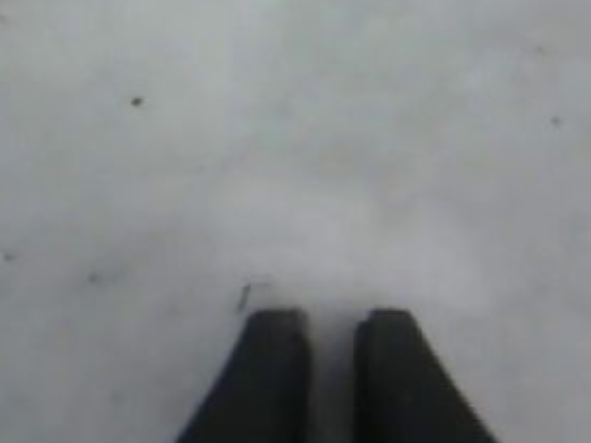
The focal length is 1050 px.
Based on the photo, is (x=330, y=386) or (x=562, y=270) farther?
(x=562, y=270)

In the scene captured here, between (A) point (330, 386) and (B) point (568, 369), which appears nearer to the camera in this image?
(A) point (330, 386)

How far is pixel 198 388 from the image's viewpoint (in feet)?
0.39

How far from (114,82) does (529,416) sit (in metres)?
0.06

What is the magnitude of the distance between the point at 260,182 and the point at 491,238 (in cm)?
2.7

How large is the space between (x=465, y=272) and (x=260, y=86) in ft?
0.10

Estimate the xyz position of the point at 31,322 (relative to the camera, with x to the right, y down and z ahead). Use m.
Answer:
(-0.028, 0.011, 0.117)

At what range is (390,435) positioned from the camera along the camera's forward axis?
0.286 ft

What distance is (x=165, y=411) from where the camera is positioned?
0.12 metres

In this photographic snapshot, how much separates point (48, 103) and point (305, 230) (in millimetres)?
31

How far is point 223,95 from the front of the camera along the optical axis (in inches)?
4.46

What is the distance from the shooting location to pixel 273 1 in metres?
0.11

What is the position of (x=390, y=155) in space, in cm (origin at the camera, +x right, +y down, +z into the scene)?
(1.1, -0.7, 11.7)

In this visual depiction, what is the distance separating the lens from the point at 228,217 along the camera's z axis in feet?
0.38

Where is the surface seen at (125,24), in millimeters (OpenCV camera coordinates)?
(-18, -21, 111)

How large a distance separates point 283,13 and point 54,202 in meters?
0.03

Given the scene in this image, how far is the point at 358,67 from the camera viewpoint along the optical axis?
0.375 ft

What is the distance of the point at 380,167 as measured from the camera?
0.384 feet

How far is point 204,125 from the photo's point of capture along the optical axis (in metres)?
0.11

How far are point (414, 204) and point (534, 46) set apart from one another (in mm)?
22
